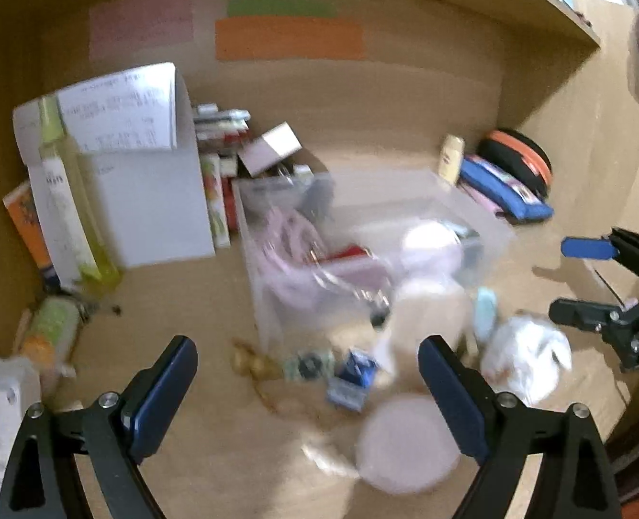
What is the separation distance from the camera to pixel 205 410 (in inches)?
7.04

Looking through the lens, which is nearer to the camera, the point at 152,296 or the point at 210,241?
the point at 152,296

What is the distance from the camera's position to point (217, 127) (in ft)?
0.868

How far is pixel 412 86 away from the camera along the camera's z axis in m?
0.400

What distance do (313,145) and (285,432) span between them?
1.238ft

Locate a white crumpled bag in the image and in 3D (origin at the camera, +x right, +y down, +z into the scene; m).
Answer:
(524,360), at (0.143, 0.070, 0.159)

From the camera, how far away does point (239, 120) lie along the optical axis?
29.0cm

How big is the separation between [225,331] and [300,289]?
0.090 m

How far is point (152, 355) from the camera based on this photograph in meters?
0.209

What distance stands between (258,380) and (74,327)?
7.46 inches

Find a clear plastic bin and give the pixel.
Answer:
(490, 221)

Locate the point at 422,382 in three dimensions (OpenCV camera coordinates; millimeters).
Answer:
(82, 96, 206)

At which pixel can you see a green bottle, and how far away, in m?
(64, 197), 0.189 m

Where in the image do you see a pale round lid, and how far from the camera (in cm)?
(404,446), 13.9 cm

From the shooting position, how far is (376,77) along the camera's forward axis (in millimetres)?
377

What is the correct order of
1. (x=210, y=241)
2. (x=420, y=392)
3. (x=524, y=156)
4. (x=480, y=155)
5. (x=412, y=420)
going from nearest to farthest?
1. (x=412, y=420)
2. (x=420, y=392)
3. (x=210, y=241)
4. (x=524, y=156)
5. (x=480, y=155)

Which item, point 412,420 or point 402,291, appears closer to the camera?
point 412,420

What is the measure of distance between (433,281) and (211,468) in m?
0.200

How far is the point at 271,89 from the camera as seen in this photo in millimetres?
349

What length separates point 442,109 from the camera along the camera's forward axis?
17.21 inches

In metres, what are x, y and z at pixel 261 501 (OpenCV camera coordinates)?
(-0.033, 0.147, 0.131)
